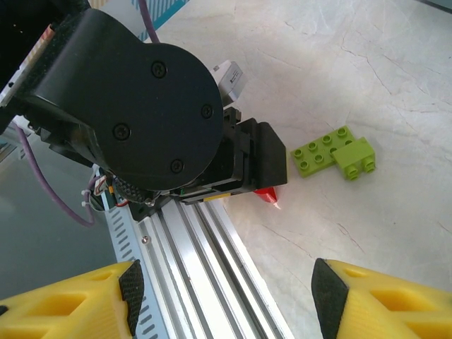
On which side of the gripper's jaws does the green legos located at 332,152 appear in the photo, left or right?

right

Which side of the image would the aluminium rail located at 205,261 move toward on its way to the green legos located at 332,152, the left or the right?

right

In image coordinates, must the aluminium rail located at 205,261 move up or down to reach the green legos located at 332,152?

up

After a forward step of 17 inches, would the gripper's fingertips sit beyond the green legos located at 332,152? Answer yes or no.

yes

